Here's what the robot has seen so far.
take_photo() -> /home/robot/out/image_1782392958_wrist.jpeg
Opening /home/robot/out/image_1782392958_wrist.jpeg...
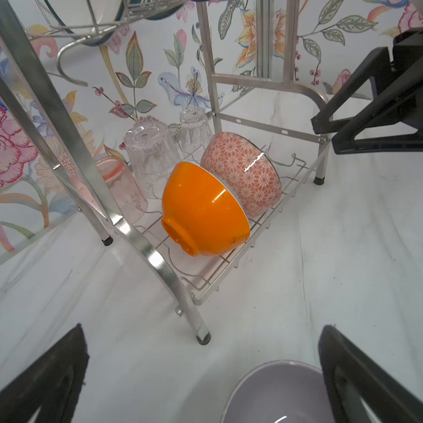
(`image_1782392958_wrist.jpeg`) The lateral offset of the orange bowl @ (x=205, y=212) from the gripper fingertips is 5 mm right.
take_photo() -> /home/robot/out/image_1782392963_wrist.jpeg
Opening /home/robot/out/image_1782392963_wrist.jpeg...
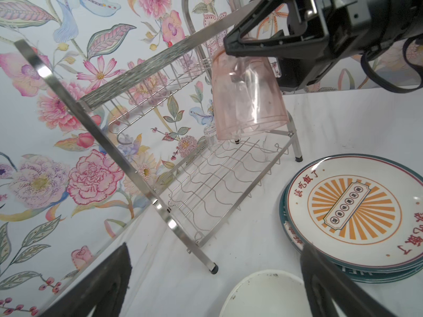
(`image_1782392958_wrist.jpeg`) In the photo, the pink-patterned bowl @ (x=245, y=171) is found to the right of the gripper.
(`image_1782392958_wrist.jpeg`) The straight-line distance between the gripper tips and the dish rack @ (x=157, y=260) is 105 mm.
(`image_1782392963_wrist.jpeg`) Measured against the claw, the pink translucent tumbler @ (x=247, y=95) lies right.
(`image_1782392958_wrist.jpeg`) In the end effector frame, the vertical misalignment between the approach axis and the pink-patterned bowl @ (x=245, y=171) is 1 mm up.
